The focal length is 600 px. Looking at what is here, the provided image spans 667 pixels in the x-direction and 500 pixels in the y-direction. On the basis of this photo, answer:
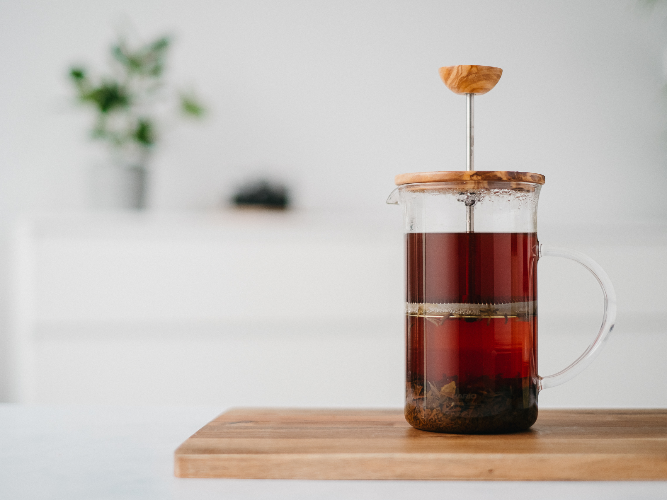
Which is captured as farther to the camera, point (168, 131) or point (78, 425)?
point (168, 131)

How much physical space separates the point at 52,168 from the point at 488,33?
194cm

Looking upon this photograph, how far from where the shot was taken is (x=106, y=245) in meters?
2.06

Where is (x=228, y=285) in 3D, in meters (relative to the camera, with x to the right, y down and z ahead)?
(-0.36, 0.12, 2.08)

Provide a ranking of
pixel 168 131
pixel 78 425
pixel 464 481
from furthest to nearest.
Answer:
pixel 168 131
pixel 78 425
pixel 464 481

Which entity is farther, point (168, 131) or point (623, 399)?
point (168, 131)

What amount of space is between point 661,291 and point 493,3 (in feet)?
4.48

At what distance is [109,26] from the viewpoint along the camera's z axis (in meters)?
2.58

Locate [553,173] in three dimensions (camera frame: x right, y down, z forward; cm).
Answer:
(94, -33, 257)

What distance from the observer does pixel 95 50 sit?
8.47 ft

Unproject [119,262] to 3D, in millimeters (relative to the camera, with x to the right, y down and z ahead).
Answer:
(-732, 41, 2071)

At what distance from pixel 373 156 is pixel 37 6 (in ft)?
5.14

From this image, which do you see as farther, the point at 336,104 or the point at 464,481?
the point at 336,104

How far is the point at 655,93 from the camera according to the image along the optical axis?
8.55 ft

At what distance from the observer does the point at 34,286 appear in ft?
6.74

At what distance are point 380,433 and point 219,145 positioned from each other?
2119mm

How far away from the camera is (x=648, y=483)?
503 mm

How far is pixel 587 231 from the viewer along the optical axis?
2.06 m

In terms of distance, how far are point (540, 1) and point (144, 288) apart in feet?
6.59

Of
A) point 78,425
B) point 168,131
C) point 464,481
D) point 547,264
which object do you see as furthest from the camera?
point 168,131

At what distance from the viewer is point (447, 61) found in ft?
8.47

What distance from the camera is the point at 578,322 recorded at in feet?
6.86

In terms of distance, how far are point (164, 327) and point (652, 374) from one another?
5.68 ft
